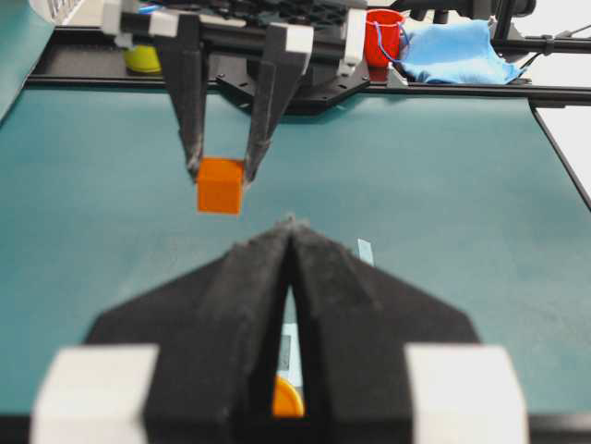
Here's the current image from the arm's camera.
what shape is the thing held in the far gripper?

Boxy, roughly a cube

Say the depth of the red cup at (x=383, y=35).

0.893 m

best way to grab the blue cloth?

Pinch a loose fold and lift

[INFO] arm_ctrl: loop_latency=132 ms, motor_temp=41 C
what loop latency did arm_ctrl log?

132 ms

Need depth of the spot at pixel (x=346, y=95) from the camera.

0.770 m

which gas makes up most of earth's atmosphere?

Nitrogen

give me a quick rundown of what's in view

A teal work surface with a dark frame, seen past the camera's own black and white gripper fingers. Another gripper reaches in from the top holding a small orange block. A red container, a blue cloth and a yellow container are at the back, and a round orange item is partly hidden behind the near fingers.

